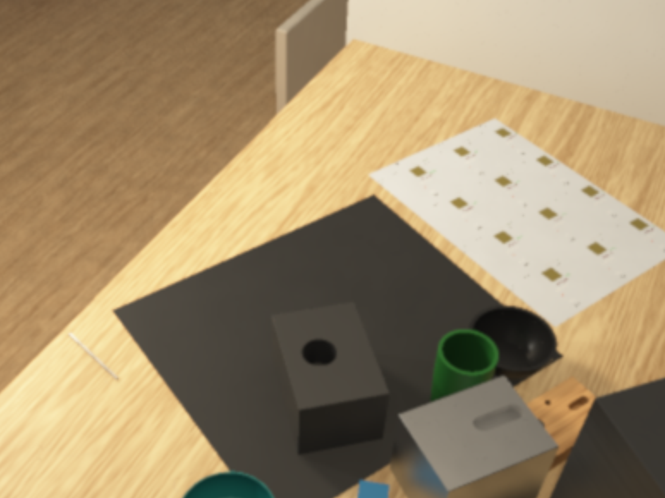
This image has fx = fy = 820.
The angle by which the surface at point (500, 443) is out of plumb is 90°.
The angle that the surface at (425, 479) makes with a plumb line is 0°.
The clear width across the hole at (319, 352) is 3.0 centimeters.
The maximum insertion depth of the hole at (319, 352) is 3.3 centimeters.
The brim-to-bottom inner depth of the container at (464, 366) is 6.8 centimeters.
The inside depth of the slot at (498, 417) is 0.7 centimeters.
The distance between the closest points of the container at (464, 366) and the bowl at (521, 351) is 0.5 centimeters.
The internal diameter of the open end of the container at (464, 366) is 4.5 centimeters.
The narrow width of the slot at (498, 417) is 1.4 centimeters.
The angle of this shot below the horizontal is 42°.
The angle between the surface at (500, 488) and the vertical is 0°.
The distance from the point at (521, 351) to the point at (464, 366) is 7.4 centimeters.
